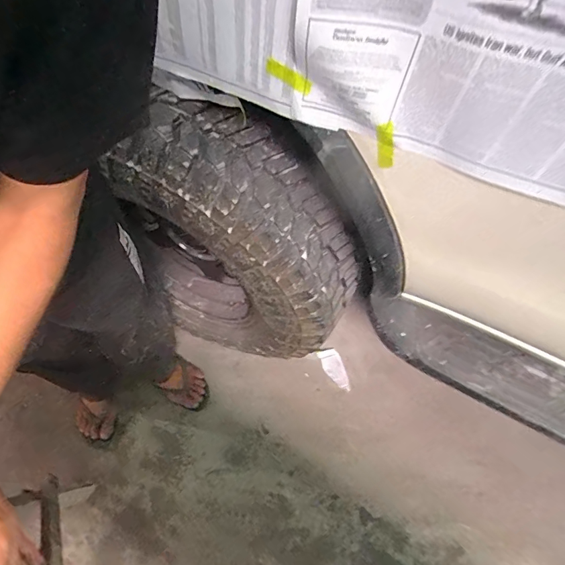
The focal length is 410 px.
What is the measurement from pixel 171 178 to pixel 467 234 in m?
0.421

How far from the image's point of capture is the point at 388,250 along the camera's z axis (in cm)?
60.3

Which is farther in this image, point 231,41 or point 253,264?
point 253,264

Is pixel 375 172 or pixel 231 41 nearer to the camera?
pixel 231 41

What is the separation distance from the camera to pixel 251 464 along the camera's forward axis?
1128 mm

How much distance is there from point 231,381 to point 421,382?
0.546m

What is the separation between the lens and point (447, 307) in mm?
713

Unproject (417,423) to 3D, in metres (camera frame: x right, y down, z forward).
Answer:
(0.363, 0.383, 1.145)

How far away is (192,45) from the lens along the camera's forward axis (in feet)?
1.451

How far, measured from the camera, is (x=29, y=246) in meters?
0.321

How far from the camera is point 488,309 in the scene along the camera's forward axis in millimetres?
637

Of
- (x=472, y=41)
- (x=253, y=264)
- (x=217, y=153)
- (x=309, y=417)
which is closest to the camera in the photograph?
(x=472, y=41)

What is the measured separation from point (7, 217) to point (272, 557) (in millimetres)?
1033

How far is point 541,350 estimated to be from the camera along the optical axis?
0.691m

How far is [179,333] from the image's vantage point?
1266 millimetres

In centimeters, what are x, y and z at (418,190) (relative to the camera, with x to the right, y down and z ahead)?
(15.8, -10.7, 49.9)

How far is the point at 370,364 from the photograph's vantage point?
3.993 feet

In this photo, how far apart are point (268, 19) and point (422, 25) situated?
0.137m

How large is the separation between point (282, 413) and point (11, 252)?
3.261ft

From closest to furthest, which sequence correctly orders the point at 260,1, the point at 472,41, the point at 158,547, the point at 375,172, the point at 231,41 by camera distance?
the point at 472,41, the point at 260,1, the point at 231,41, the point at 375,172, the point at 158,547

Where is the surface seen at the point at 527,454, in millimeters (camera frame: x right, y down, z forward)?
(601, 427, 1062)

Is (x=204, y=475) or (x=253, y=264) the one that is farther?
(x=204, y=475)

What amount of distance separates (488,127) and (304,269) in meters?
0.385
